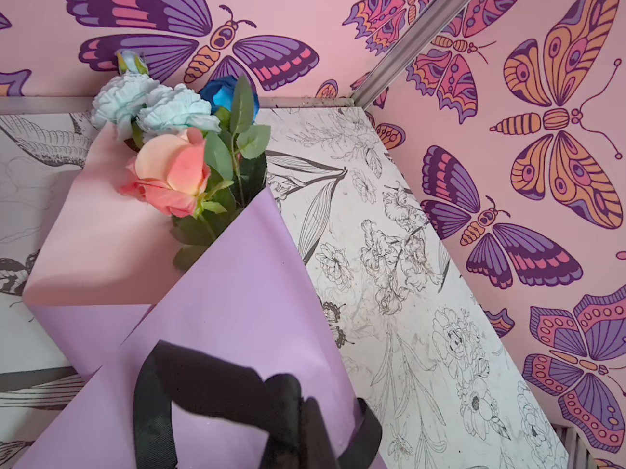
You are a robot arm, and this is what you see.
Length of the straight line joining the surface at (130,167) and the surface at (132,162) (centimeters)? Best guess: 0.5 centimeters.
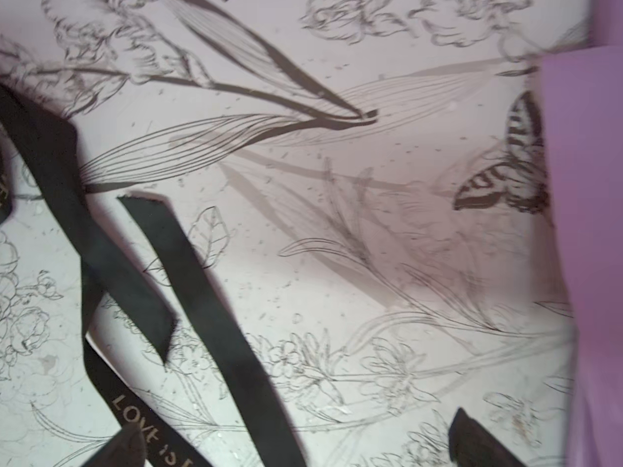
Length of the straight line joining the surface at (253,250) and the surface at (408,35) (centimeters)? Best guess: 18.1 centimeters.
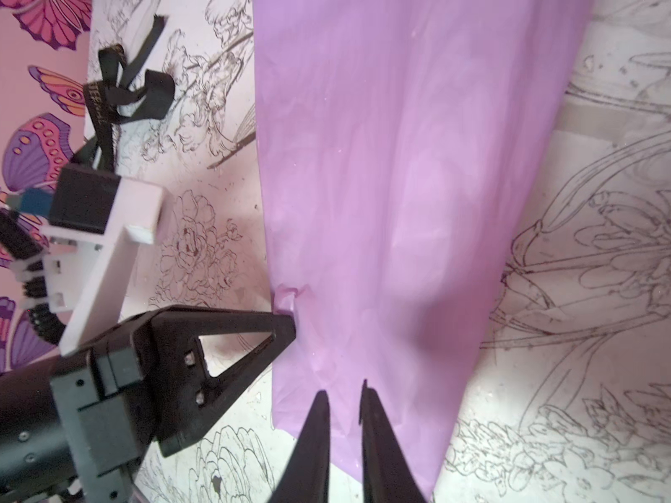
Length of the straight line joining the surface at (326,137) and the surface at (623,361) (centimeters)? Best guess: 16.3 centimeters.
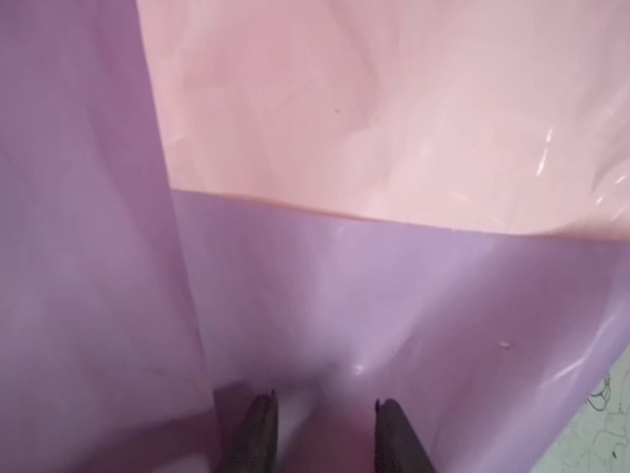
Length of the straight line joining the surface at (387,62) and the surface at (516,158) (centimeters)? Best guess: 3.9 centimeters.
